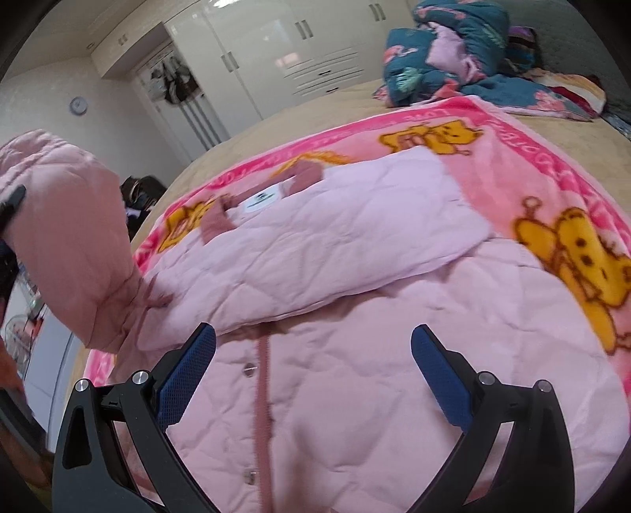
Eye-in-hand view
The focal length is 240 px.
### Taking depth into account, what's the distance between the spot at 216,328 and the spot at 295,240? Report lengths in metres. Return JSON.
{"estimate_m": 0.12}

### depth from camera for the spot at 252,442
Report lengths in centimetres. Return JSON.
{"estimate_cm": 14}

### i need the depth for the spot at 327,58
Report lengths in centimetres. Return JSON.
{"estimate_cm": 181}

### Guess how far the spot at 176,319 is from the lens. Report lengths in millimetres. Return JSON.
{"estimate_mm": 239}

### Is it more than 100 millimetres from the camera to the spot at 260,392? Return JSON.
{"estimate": true}

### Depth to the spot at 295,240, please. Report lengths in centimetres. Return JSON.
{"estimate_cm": 23}

